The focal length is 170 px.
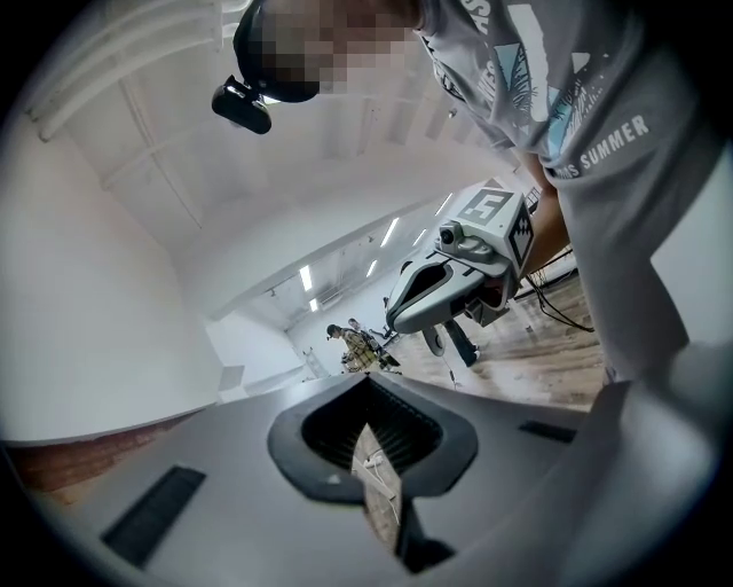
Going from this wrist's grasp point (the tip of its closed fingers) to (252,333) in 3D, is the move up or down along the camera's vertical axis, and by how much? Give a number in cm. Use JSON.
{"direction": "down", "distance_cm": 69.8}

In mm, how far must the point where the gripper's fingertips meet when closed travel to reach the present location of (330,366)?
5457

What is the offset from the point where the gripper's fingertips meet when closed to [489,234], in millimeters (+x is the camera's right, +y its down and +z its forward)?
(113, -111, 35)

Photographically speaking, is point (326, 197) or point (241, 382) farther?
point (326, 197)

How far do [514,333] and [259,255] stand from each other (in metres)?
3.205

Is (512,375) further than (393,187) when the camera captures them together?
No

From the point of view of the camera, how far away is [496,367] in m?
1.608

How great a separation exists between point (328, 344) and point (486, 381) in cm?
442.4

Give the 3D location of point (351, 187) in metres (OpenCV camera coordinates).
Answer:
(-0.223, -1.479, 2.196)

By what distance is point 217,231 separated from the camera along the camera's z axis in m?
1.480

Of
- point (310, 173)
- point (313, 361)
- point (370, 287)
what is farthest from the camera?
point (370, 287)

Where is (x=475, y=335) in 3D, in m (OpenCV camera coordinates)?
(1.862, 0.728, 2.629)

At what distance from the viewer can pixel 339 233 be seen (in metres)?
1.920

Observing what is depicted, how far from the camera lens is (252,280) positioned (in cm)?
147.4

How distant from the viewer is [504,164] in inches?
158.09

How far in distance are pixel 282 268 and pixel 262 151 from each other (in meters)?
1.415

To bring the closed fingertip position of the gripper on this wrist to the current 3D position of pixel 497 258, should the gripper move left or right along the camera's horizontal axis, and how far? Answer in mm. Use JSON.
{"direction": "right", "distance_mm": 126}

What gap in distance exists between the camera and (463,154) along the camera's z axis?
362.8 centimetres

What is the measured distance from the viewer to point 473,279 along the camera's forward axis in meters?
0.159

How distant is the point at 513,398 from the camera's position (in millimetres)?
1043

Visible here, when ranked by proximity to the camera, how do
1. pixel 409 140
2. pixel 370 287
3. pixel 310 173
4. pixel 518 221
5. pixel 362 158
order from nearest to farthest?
pixel 518 221 → pixel 310 173 → pixel 362 158 → pixel 409 140 → pixel 370 287

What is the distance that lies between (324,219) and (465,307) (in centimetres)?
205.0

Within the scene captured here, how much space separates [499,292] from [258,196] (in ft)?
8.021

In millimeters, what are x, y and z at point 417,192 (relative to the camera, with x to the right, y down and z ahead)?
(851, -1702, 2611)

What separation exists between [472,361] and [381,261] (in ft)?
14.116

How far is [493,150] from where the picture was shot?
389.2cm

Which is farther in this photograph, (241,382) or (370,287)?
(370,287)
